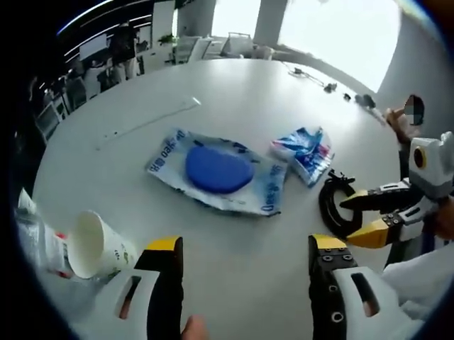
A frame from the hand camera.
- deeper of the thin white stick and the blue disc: The thin white stick.
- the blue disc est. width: 10.4 centimetres.
